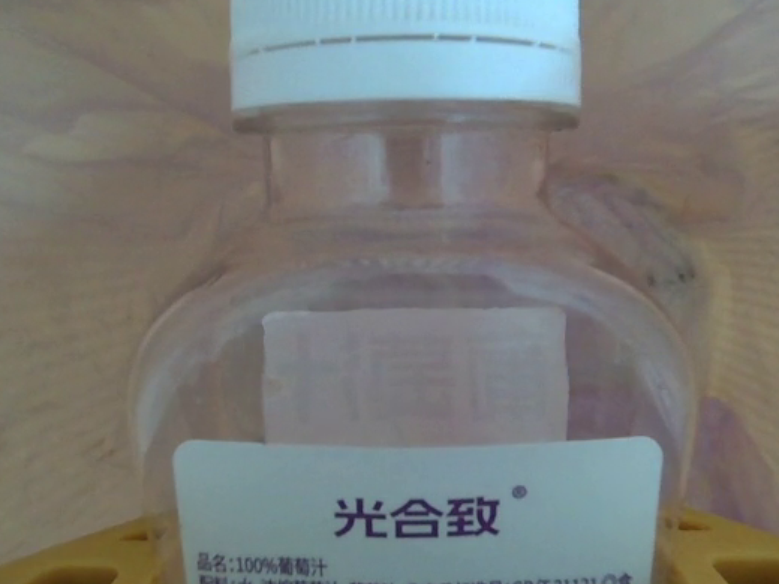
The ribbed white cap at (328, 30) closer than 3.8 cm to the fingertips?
No
